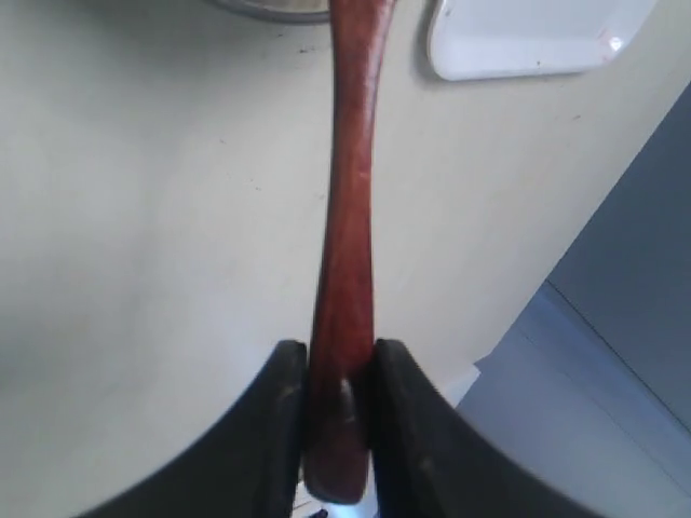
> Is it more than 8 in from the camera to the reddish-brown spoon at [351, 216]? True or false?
False.
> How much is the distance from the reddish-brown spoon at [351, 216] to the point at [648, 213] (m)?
Around 0.885 m.
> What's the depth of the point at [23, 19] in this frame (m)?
Around 0.159 m.
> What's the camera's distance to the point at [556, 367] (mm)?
Around 1039 mm.
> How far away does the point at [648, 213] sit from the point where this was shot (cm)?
Around 84.7 cm.
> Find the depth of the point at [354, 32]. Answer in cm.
Around 10.2 cm.
